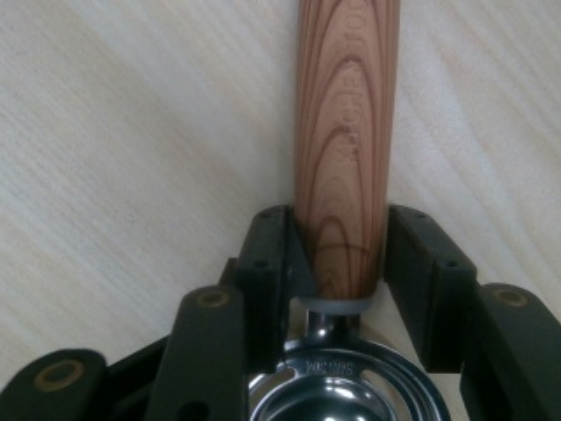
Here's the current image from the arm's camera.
Q1. what is distance of pixel [291, 58] to the camera
A1. about 105 millimeters

Q2. what is distance of pixel [223, 118] to the camera
A2. about 109 millimeters

Q3. what is distance of pixel [505, 225] to the camera
A3. about 114 millimeters

Q4. what is distance of pixel [2, 183] to the camera
A4. about 115 millimeters

Q5. what is distance of pixel [130, 25] to the camera
A5. about 104 millimeters

Q6. what is distance of pixel [337, 251] to the camera
A6. about 86 millimeters

Q7. What depth does the camera see pixel [290, 197] at?
A7. about 114 millimeters

